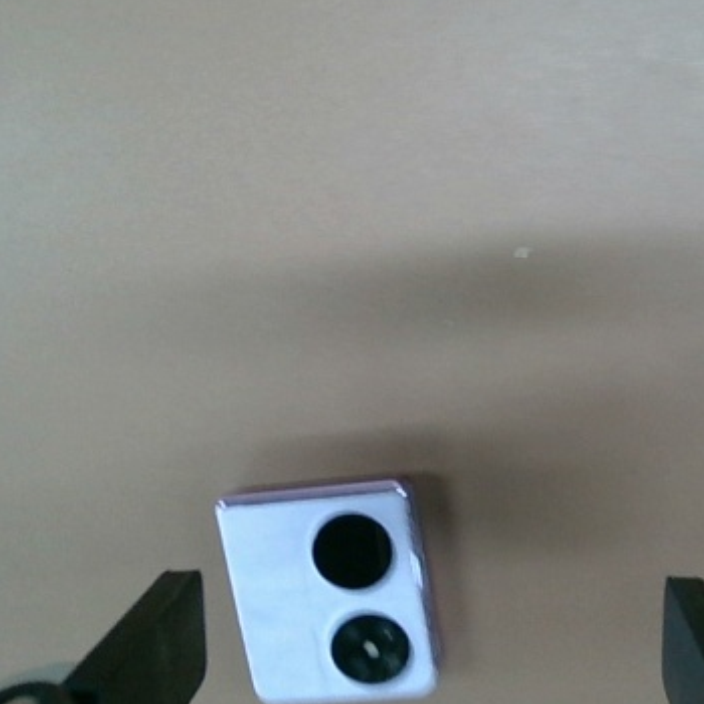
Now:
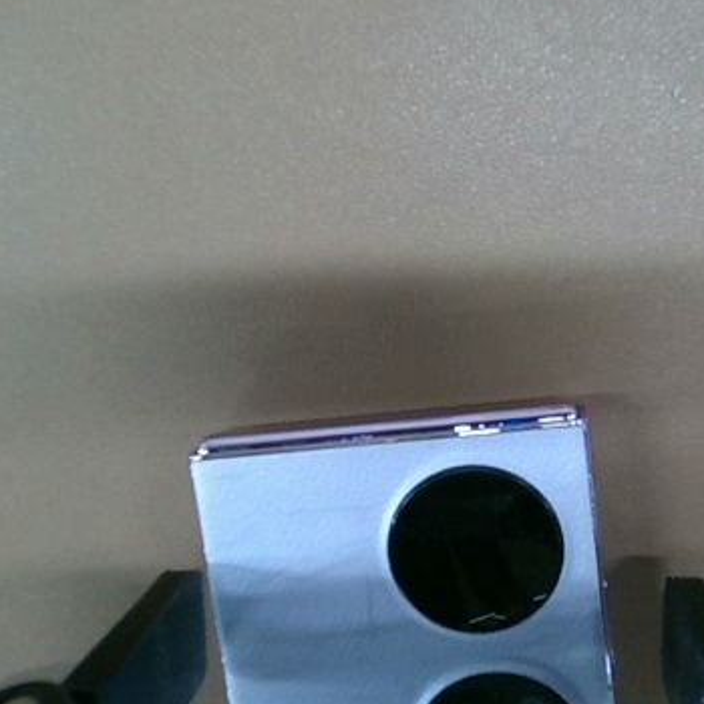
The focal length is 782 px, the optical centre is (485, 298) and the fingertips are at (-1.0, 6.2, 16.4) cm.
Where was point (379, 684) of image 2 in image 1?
[311, 618]
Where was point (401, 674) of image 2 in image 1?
[321, 613]
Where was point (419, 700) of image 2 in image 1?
[330, 626]
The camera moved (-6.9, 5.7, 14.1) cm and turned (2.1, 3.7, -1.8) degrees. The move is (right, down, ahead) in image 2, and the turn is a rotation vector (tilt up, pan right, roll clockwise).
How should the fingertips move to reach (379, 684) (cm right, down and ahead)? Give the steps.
Same point in image 1: (311, 618)
Lens distortion: small
Corrected for the turn = (311, 618) rotated by (-2.1, -3.7, 1.8) degrees = (243, 651)
Parallax in x = 243 - 379 = -136 px
Pixels from centre = 243 - 485 = -242 px
Depth = (focal length * move right - pixels from centre * move ahead) / parallax = (782 * (-6.9) - (-242) * 14.1) / (-136) = (-5395.8 - (-3412.2)) / (-136) = -1983.6 / (-136) = 14.6 cm
Right of the camera = (x - centre x) * depth / focal length = (379 - 485) * 14.6 / 782 = -2.0 cm
Down from the camera = (y - centre y) * depth / focal length = (684 - 298) * 14.6 / 782 = 7.2 cm
From the fingertips = (right, down, depth) - fingertips = (-2.0, 7.2, 14.6) - (-1.0, 6.2, 16.4) = (-1.0, 1.0, -1.8) cm
Is that point where the fingertips would close? yes
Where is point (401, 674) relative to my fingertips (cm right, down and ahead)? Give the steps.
Same point in image 1: (321, 613)
Lens distortion: small
Corrected for the turn = (321, 613) rotated by (-2.1, -3.7, 1.8) degrees = (254, 646)
Parallax in x = 254 - 401 = -147 px
Pixels from centre = 254 - 485 = -231 px
Depth = (focal length * move right - pixels from centre * move ahead) / parallax = (782 * (-6.9) - (-231) * 14.1) / (-147) = (-5395.8 - (-3257.1)) / (-147) = -2138.7 / (-147) = 14.5 cm
Right of the camera = (x - centre x) * depth / focal length = (401 - 485) * 14.5 / 782 = -1.6 cm
Down from the camera = (y - centre y) * depth / focal length = (674 - 298) * 14.5 / 782 = 7.0 cm
From the fingertips = (right, down, depth) - fingertips = (-1.6, 7.0, 14.5) - (-1.0, 6.2, 16.4) = (-0.6, 0.8, -1.9) cm
Is that point where the fingertips would close? yes
